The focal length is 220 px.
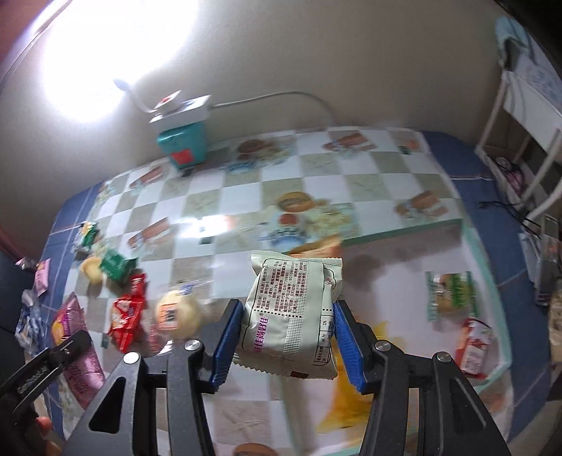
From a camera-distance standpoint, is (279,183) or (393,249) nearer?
(393,249)

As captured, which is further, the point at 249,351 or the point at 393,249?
the point at 393,249

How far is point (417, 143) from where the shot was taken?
353mm

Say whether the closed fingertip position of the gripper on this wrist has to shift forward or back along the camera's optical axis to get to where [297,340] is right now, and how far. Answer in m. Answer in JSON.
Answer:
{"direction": "back", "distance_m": 0.024}

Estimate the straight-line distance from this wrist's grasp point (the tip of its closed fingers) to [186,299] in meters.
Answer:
0.138

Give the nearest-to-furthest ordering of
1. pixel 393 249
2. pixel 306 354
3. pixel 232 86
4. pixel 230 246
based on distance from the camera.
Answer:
pixel 306 354 < pixel 393 249 < pixel 230 246 < pixel 232 86

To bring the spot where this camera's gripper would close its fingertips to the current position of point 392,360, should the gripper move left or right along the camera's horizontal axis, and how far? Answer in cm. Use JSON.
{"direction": "right", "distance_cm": 3.9}

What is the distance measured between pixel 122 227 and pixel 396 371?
0.450m

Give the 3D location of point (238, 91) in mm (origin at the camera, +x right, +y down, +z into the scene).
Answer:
(-86, -292, 320)

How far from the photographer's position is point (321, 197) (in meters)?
0.309

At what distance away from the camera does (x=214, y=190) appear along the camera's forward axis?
339mm

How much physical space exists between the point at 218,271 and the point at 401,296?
0.753ft

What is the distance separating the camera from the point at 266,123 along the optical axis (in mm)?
389

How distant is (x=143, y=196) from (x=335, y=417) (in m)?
0.471

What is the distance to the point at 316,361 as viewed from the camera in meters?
0.102

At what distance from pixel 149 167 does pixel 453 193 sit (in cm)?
63.1

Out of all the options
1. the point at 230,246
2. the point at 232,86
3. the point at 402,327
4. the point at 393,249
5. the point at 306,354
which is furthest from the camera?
the point at 232,86

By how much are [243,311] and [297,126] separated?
0.406 meters

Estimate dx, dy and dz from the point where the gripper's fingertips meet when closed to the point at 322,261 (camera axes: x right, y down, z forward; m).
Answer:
(0.025, -0.027, 0.015)

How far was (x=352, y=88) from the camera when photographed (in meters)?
0.328

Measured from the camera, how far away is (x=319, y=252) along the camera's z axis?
22.0cm

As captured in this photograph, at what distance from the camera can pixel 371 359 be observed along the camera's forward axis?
0.230 feet

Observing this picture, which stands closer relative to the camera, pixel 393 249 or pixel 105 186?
pixel 393 249

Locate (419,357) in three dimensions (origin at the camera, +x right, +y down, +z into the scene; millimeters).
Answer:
(56, 46, 68)

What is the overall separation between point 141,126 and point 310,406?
566mm

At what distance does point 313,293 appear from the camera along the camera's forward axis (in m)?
0.120

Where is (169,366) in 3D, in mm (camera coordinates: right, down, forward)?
(-41, 43, 61)
